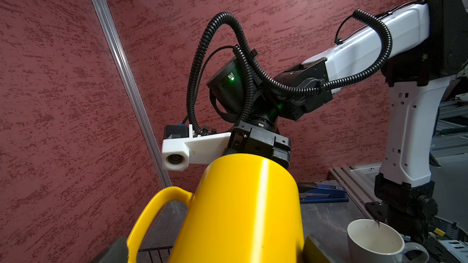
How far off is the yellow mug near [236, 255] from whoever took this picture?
81 millimeters.
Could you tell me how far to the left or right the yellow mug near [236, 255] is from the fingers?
Right by 10 millimeters.
